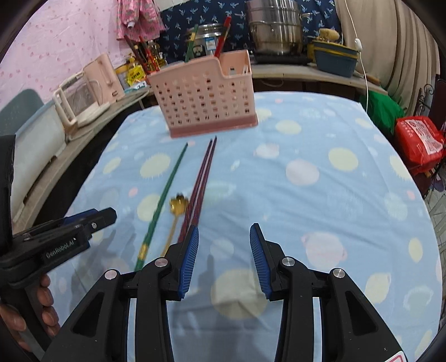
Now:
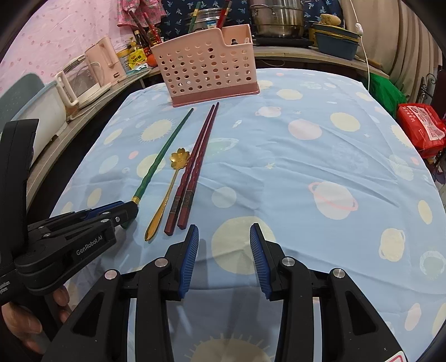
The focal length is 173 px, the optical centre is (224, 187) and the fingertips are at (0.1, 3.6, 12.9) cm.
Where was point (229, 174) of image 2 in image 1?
[227, 225]
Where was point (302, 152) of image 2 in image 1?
[298, 200]
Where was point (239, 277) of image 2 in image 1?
[236, 322]
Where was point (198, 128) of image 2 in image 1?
[196, 168]
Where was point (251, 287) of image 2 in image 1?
[246, 331]
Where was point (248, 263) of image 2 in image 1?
[243, 311]
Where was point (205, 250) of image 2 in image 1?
[205, 298]
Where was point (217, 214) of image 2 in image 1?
[216, 265]
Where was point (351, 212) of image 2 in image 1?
[339, 262]
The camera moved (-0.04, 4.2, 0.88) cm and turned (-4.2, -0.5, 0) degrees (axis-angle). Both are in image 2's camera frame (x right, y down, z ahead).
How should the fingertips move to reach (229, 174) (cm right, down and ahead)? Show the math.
In image 1: (227, 225)
Lens distortion: small
Without the rotation = (227, 225) rotated by (4.2, 0.5, 0) degrees = (228, 212)
Disparity in y = 212 − 174 = 38 px
Pixels from centre = 212 − 187 = 25 px
Depth = (focal length × move down − pixels from centre × move ahead) / disparity = (173 × 4.2 − 25 × 0.88) / 38 = (726.6 − 22) / 38 = 704.6 / 38 = 18.5 cm
Right of the camera = (x − centre x) × depth / focal length = (229 − 224) × 18.5 / 173 = 0.5 cm
Down from the camera = (y − centre y) × depth / focal length = (174 − 187) × 18.5 / 173 = -1.4 cm
From the fingertips = (right, down, depth) − fingertips = (0.5, -1.4, 18.5) − (0.1, 3.6, 12.9) = (0.4, -5.0, 5.6) cm
Would the fingertips close on that exact spot? no
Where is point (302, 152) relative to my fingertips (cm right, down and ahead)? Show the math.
In image 1: (298, 200)
Lens distortion: too large to triangulate
Depth ≈ 18.2 cm
Right of the camera ≈ 8.9 cm
Down from the camera ≈ -4.0 cm
From the fingertips = (right, down, depth) − fingertips = (8.9, -4.0, 18.2) − (0.1, 3.6, 12.9) = (8.8, -7.6, 5.3) cm
Would the fingertips close on that exact spot? no
